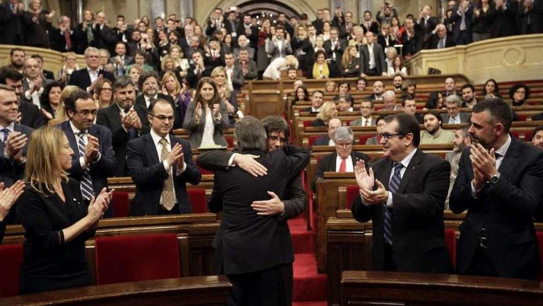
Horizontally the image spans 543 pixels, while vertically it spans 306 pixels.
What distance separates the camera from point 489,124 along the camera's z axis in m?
2.48

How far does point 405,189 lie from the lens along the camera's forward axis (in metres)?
2.63

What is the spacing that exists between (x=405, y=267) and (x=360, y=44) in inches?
355

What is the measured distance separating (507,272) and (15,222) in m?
2.44

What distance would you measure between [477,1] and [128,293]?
13995 mm

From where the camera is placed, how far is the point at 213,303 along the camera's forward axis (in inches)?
88.0

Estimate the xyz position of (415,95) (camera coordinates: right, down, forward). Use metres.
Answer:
(2.30, -0.92, 9.92)

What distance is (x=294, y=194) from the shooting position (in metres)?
2.76

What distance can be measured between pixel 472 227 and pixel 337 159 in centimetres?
248

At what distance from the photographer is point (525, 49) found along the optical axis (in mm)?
11086

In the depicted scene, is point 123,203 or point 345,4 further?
point 345,4

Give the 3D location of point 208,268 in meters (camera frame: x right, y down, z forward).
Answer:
(-0.33, 0.60, 3.21)

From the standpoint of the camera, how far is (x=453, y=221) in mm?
3193

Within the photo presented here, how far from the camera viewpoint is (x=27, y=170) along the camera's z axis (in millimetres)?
2490

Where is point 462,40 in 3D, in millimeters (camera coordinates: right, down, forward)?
(3703, -2178, 12031)

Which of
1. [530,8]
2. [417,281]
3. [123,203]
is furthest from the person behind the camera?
[530,8]

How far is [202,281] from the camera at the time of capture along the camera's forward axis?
226 cm

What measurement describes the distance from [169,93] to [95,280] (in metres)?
3.57

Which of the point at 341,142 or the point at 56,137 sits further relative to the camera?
the point at 341,142

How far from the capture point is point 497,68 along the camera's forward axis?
11.3 metres

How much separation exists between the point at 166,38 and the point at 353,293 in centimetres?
934

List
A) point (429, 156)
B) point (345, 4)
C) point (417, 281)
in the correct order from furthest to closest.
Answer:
point (345, 4) > point (429, 156) > point (417, 281)

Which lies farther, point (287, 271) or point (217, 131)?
point (217, 131)
